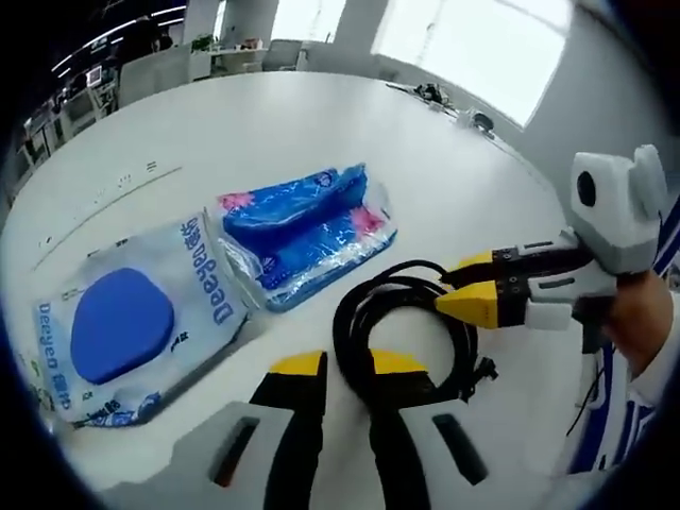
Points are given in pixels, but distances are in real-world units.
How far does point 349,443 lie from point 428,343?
90mm

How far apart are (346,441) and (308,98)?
0.574 metres

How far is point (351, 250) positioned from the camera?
17.5 cm

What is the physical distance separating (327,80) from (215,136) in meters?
0.611

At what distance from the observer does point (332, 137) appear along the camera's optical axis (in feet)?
0.995

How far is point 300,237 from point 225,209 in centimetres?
6.3

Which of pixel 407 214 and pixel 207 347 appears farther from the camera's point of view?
pixel 407 214

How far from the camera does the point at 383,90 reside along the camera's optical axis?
2.364 feet

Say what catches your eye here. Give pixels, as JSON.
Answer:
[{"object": "black cable", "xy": [402, 329]}]

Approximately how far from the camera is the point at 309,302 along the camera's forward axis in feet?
0.483

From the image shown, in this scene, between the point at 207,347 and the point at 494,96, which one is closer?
the point at 207,347

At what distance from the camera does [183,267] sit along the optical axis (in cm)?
12.0

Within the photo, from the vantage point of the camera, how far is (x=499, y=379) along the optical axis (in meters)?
0.137

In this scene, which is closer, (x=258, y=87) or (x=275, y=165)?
(x=275, y=165)

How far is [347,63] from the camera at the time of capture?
0.971 m

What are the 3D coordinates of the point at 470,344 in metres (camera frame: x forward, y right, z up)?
(0.141, 0.093, -0.069)

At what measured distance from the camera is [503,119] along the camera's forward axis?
1262mm

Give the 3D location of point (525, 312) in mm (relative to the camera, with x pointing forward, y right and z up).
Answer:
(101, 109, -37)
